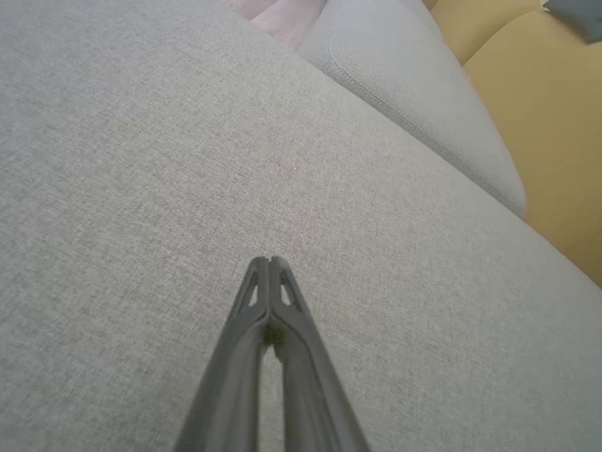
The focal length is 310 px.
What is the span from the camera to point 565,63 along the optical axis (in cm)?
89.9

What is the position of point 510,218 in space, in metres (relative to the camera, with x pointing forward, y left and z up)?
(0.397, -0.254, 0.009)

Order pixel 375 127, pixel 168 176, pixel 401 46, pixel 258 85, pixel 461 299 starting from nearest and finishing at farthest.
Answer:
pixel 168 176 < pixel 461 299 < pixel 258 85 < pixel 375 127 < pixel 401 46

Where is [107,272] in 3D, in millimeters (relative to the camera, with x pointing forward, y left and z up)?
(115, 78, -18)

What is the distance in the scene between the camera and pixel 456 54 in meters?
1.51

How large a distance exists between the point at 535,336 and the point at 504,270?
5.9 centimetres

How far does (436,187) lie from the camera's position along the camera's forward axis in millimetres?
315

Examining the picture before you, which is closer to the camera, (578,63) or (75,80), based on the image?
(75,80)

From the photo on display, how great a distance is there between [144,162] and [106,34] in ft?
0.39

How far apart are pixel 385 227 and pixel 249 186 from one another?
0.10 meters

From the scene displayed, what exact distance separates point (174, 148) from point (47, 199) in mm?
68

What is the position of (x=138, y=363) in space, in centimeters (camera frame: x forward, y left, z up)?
(10.6, 6.0, -5.1)

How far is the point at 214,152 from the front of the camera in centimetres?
17.8

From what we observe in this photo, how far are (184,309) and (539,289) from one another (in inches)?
13.13

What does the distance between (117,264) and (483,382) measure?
21.7 cm

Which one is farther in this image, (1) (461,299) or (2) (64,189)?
(1) (461,299)

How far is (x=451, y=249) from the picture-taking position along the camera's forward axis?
0.26m

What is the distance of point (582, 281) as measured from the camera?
1.349 feet

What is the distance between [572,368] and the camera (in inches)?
10.17

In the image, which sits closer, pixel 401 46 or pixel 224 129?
pixel 224 129

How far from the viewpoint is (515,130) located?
0.92 metres

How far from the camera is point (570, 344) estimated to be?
27.9 centimetres

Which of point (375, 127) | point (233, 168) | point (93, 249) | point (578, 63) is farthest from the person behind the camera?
point (578, 63)
